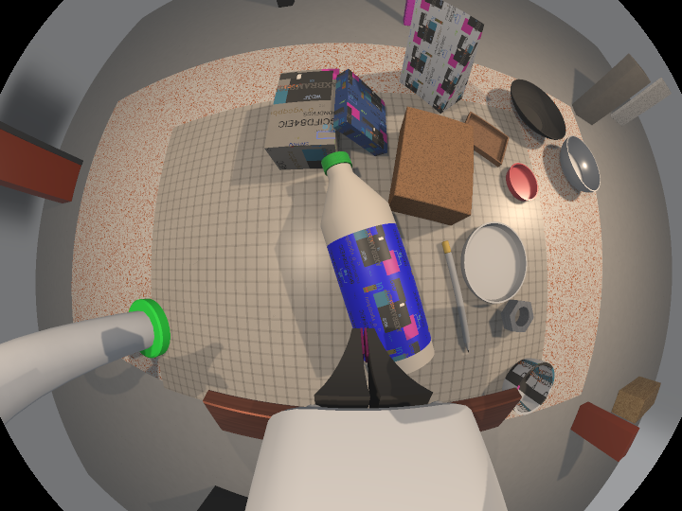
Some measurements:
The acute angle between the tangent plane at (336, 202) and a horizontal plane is 38 deg.
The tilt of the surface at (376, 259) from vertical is 86 deg.
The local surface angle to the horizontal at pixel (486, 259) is 0 deg.
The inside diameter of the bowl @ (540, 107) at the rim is 4.7 inches.
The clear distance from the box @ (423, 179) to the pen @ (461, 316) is 0.8 inches.
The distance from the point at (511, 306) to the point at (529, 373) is 4.7 inches.
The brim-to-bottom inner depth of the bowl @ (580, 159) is 1.3 inches.
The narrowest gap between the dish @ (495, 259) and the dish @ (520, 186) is 2.0 inches.
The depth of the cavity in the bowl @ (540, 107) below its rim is 1.3 inches.
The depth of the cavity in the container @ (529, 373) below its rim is 1.2 inches.
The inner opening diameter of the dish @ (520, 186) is 2.0 inches.
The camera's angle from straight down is 6 deg.
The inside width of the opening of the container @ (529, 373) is 2.8 inches.
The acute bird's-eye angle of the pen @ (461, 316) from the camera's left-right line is 75 deg.
